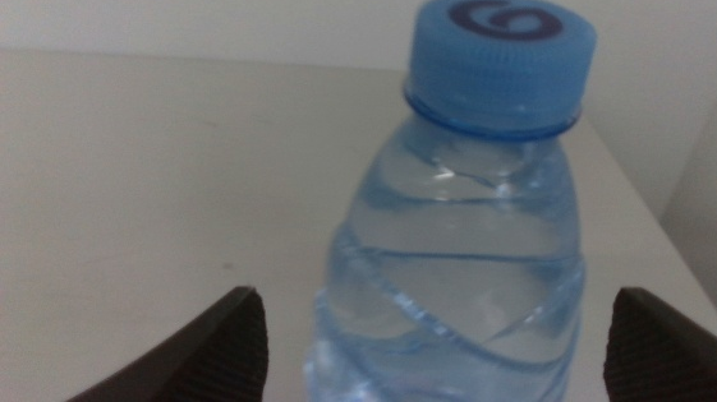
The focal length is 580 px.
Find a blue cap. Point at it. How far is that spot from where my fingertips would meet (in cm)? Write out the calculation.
Where the fingertips would meet: pixel (440, 325), depth ≈ 11.9 cm
Blue cap: pixel (504, 60), depth ≈ 45.1 cm
Ahead = object depth - fingertip depth = 45.1 - 11.9 = 33.2 cm
Right of the fingertips ≈ 6.8 cm
Down from the fingertips ≈ -11.8 cm
Distance = √(ahead² + right² + down²) = √(33.2² + 6.8² + (-11.8)²) = 35.9 cm
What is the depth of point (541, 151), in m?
0.384
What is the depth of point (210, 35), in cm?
42.9
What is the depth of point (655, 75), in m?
0.478
